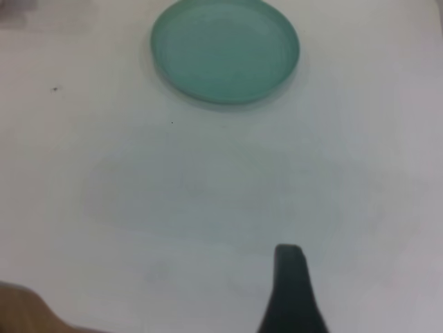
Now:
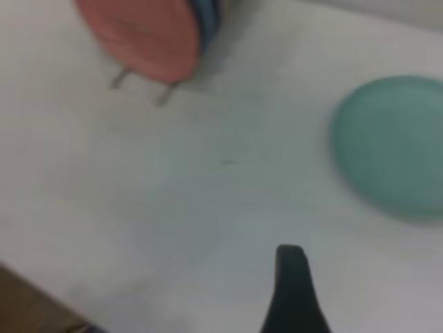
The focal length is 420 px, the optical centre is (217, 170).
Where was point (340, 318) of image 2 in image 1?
[184, 194]
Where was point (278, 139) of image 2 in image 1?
[106, 61]
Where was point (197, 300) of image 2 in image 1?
[49, 211]
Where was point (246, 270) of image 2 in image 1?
[94, 176]
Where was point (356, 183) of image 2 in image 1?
[181, 88]
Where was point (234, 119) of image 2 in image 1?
[59, 49]
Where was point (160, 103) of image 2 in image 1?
out of view
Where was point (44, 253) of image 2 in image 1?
out of view
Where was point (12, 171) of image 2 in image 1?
out of view
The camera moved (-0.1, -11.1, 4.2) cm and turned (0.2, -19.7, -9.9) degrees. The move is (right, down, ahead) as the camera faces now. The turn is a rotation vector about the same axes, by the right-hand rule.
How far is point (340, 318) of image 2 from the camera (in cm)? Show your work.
In image 1: (184, 194)
Lens distortion: small
With the camera's turn undone = (184, 194) rotated by (-0.2, 19.7, 9.9) degrees = (326, 203)
Disparity in y = 203 − 318 = -115 px
Pixels from centre = 203 − 170 = 33 px
Depth = (focal length × move down − pixels from centre × move ahead) ÷ disparity = (420 × (-11.1) − 33 × 4.2) ÷ (-115) = (-4662 − 138.6) ÷ (-115) = -4800.6 ÷ (-115) = 41.7 cm
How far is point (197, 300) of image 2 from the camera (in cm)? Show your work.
In image 1: (49, 211)
Lens distortion: small
With the camera's turn undone = (49, 211) rotated by (-0.2, 19.7, 9.9) degrees = (197, 194)
Disparity in y = 194 − 300 = -106 px
Pixels from centre = 194 − 170 = 24 px
Depth = (focal length × move down − pixels from centre × move ahead) ÷ disparity = (420 × (-11.1) − 24 × 4.2) ÷ (-106) = (-4662 − 100.8) ÷ (-106) = -4762.8 ÷ (-106) = 44.9 cm
